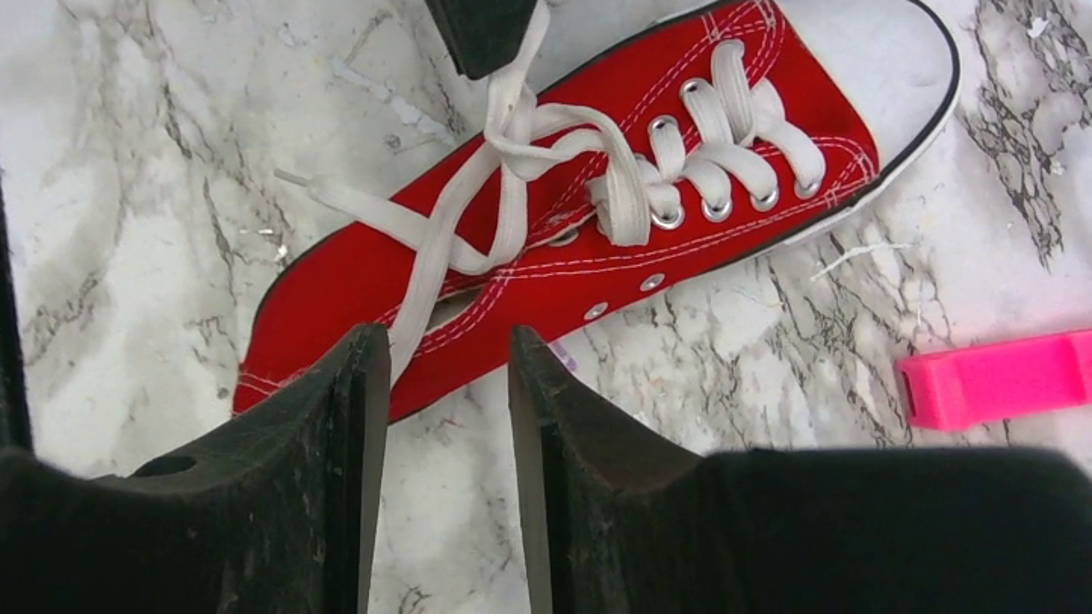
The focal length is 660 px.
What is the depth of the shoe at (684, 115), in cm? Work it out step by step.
Physical size ≈ 22.9 cm
Edge pixels: (262, 304), (926, 7)
Apparent size = sqrt((926 - 262)^2 + (304 - 7)^2) = 727 px
Depth = focal length * physical size / apparent size = 660 * 22.9 / 727 = 20.8 cm
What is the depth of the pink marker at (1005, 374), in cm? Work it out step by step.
Physical size ≈ 2.5 cm
Edge pixels: (1001, 344), (1012, 417)
Apparent size = sqrt((1012 - 1001)^2 + (417 - 344)^2) = 74 px
Depth = focal length * physical size / apparent size = 660 * 2.5 / 74 = 22.3 cm
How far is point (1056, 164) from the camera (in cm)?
24.5
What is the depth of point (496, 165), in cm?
18.2
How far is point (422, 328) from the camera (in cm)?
17.9
